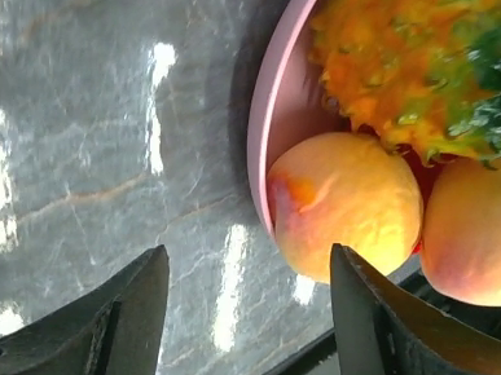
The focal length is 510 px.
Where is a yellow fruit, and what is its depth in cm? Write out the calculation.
Pixel: (337, 189)
Opposite edges: (273, 215), (419, 194)
Size in pixels = √((419 − 273)² + (215 − 194)²) = 148 px
Real size ≈ 6.8 cm
Depth = focal length × real size ÷ size in pixels = 510 × 6.8 ÷ 148 = 23.4 cm
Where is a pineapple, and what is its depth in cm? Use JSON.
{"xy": [462, 44], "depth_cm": 17.2}
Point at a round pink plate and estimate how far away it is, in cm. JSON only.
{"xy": [288, 115], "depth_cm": 25.6}
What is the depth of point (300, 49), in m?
0.242
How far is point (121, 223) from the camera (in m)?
0.216
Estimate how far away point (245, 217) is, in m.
0.278
